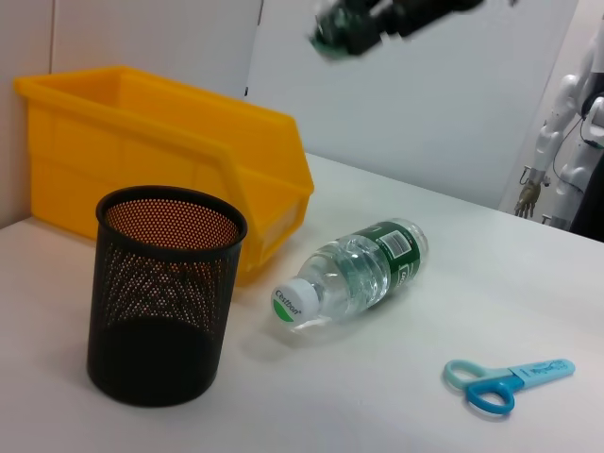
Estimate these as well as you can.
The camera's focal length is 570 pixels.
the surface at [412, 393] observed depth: 39.2 cm
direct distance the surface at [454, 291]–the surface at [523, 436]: 18.8 cm
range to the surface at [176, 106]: 55.2 cm
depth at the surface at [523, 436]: 37.6 cm
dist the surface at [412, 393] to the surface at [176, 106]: 34.0 cm
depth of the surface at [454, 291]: 54.8 cm
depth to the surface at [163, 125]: 42.0 cm
